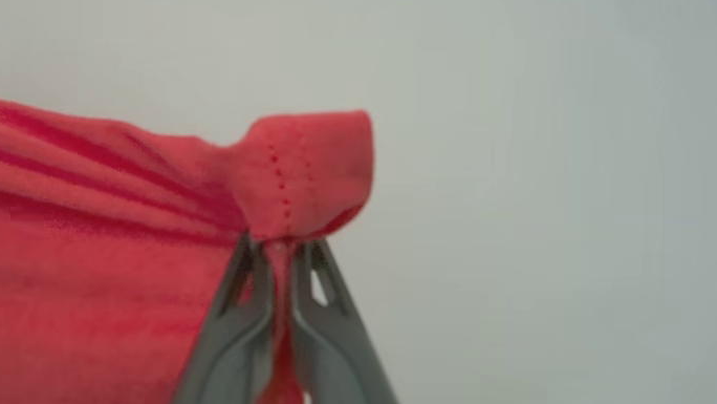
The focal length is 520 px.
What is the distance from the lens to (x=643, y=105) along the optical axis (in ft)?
1.017

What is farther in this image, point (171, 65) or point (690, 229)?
point (690, 229)

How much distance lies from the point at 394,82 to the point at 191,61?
117 mm

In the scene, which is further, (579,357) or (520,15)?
(579,357)

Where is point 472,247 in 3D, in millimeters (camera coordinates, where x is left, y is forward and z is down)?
(-68, 329, 28)

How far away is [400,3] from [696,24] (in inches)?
6.17

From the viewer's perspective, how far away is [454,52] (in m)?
0.297

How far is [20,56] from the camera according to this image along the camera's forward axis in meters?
0.282

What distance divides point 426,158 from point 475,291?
91 millimetres

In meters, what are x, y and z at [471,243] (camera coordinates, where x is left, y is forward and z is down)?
(-0.067, 0.329, 0.026)

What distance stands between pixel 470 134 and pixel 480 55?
4.4 cm

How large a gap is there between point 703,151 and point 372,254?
0.195 metres

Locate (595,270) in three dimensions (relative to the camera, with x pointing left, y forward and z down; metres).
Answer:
(-0.142, 0.336, 0.041)

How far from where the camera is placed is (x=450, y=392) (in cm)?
35.7

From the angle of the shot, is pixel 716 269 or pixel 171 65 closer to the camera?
pixel 171 65

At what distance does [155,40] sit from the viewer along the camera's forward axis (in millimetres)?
285

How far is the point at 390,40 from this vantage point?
0.293m

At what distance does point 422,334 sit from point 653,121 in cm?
18.1

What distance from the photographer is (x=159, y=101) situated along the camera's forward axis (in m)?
0.295

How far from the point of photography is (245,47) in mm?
289

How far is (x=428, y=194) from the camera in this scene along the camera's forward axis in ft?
1.046
